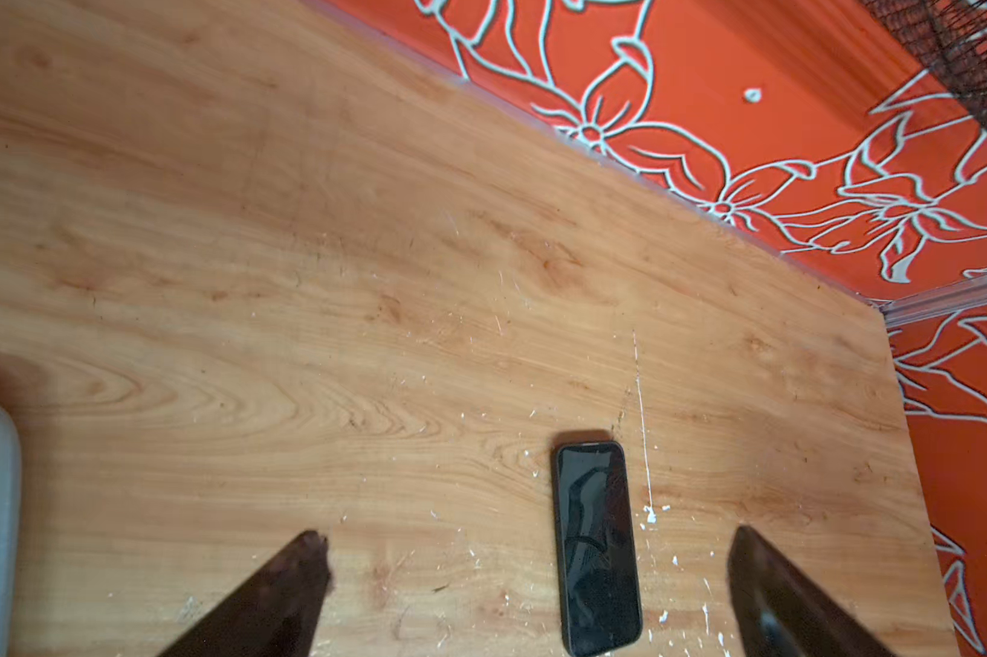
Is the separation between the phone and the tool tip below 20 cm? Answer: no
